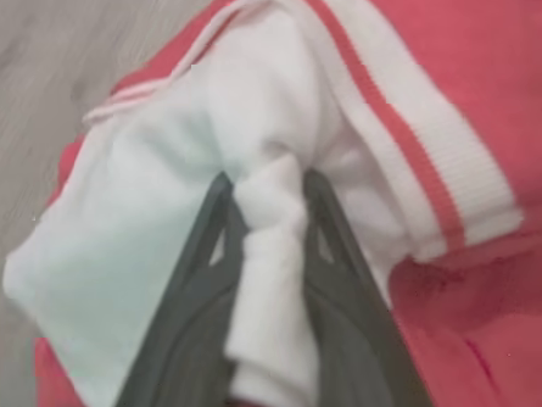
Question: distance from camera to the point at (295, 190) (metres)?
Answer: About 0.091 metres.

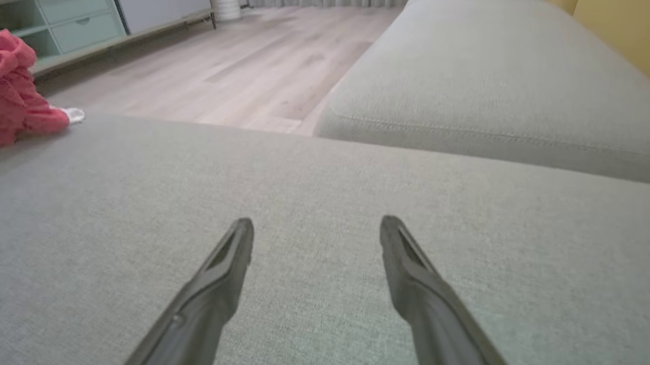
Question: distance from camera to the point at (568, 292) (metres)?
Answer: About 0.178 metres.

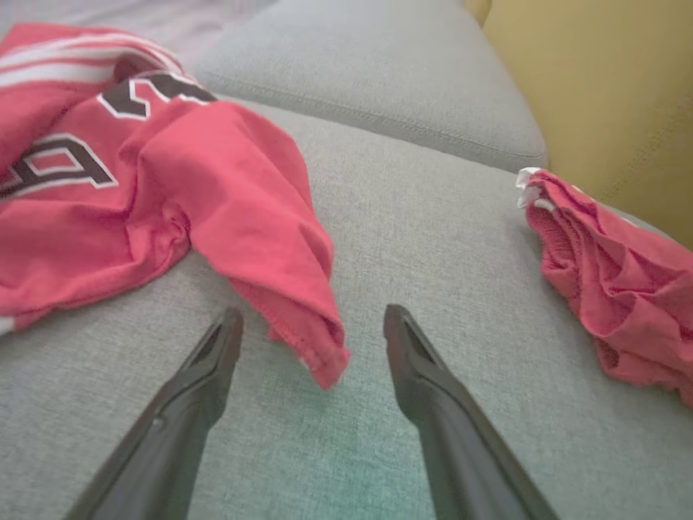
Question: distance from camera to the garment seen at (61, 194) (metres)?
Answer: About 0.150 metres.

